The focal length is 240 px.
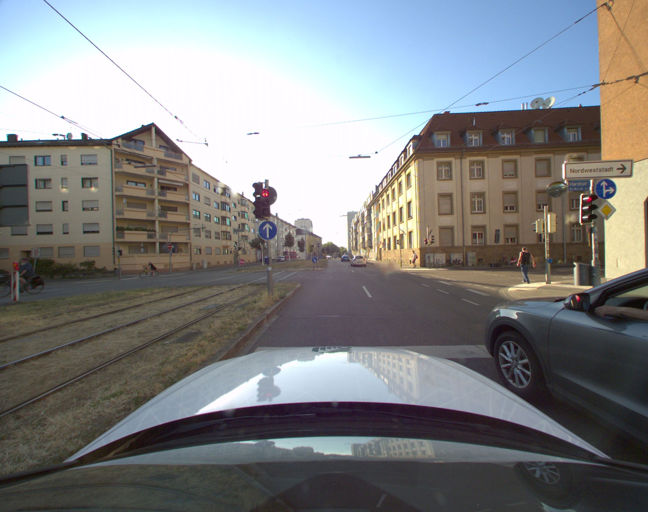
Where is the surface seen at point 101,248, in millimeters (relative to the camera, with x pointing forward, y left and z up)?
(29567, 27713, 780)

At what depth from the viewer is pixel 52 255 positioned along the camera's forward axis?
2964cm

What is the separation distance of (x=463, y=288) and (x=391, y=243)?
1045 inches

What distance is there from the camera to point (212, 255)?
4214 cm

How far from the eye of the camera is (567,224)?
2453 cm

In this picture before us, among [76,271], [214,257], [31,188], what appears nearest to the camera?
[31,188]

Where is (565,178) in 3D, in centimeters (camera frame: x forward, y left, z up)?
(712, -694, 220)

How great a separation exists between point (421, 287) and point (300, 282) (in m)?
6.22

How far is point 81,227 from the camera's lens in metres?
29.6

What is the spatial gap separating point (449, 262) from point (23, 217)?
2785 centimetres

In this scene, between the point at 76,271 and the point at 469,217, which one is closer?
the point at 469,217

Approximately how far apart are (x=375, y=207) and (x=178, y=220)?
34.0 metres

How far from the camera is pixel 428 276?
1565 cm

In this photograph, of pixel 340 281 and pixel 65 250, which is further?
pixel 65 250

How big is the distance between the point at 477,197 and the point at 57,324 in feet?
98.5

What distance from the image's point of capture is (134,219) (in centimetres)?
2990

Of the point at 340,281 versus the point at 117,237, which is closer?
the point at 340,281

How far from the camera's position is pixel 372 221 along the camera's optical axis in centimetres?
5155

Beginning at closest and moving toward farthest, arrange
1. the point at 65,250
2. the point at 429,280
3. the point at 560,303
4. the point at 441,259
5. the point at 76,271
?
the point at 560,303 → the point at 429,280 → the point at 441,259 → the point at 76,271 → the point at 65,250

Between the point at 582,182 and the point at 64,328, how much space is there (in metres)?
14.0

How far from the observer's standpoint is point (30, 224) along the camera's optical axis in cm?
725

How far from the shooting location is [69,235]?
29564mm

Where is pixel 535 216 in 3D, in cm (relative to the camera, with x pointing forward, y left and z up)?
(2465, -2100, 379)
